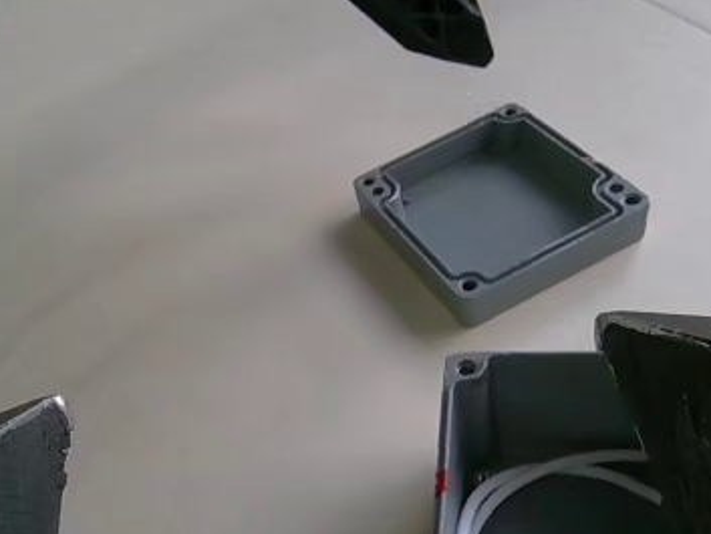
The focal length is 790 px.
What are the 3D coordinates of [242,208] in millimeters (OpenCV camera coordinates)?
(-48, -24, 336)

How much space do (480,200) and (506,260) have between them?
3.3 centimetres

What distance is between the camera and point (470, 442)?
0.700 feet

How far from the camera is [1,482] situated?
0.077 meters

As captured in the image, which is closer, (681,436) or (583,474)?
(681,436)

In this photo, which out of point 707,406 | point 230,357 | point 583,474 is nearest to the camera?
point 707,406

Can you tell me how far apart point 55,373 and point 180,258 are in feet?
0.224

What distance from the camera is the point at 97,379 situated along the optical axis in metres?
0.284

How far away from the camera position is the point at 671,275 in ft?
0.881

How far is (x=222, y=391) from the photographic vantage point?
26.8 centimetres

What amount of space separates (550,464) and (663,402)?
135 millimetres

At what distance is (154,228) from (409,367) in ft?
0.448

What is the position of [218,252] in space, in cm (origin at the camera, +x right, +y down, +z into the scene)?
(-5.6, -0.5, 31.9)

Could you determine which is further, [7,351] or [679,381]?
[7,351]

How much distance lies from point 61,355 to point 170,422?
6.4 cm

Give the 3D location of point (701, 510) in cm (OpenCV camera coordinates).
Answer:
(3.6, 2.5, 8.3)

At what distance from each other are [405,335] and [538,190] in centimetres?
8.0

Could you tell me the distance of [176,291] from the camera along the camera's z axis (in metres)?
0.307

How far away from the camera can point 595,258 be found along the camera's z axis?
0.277 metres

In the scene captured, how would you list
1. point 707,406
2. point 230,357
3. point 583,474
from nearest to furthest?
point 707,406
point 583,474
point 230,357

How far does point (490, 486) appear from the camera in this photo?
212mm

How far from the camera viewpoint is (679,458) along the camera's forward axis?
0.087 metres

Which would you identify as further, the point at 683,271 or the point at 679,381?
the point at 683,271
